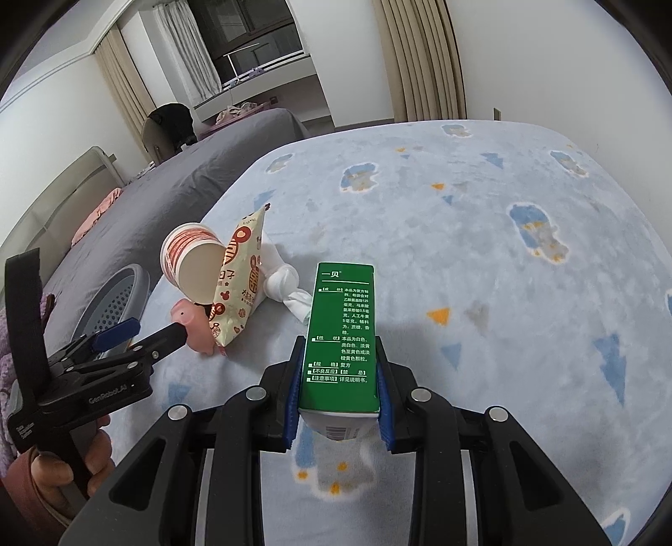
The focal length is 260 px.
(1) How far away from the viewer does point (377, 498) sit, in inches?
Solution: Roughly 4.2 in.
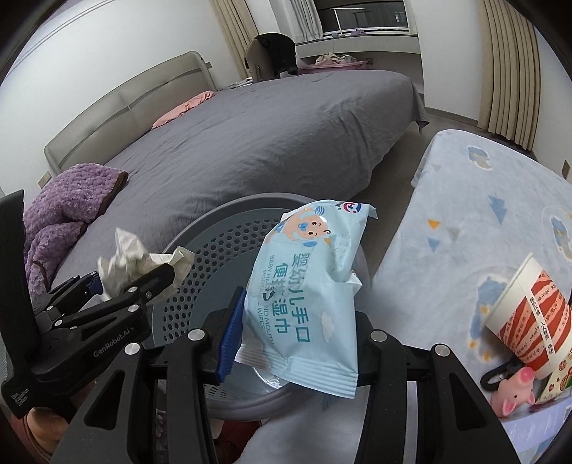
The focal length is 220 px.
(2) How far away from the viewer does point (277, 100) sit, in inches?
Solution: Roughly 25.8 in.
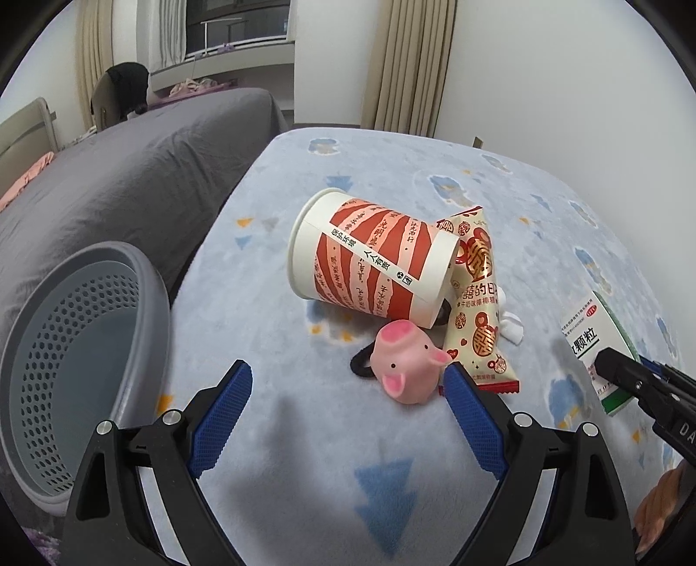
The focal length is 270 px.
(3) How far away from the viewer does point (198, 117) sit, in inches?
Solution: Roughly 21.1 in.
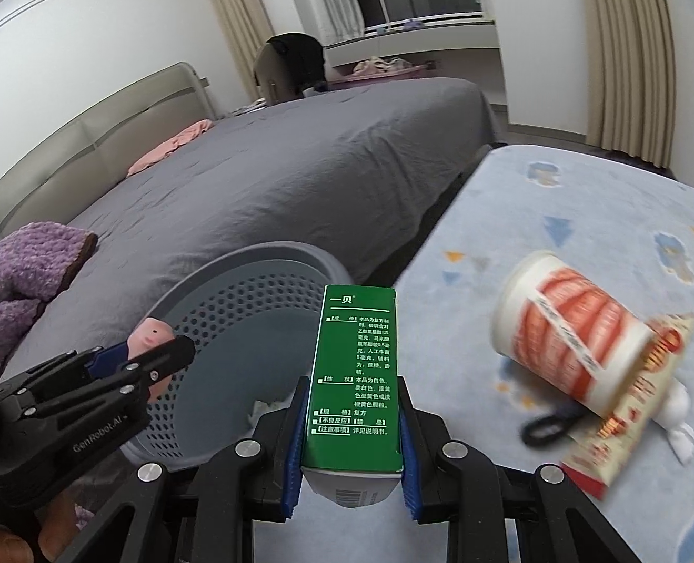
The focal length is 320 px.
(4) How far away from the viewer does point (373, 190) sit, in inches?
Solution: Roughly 25.7 in.
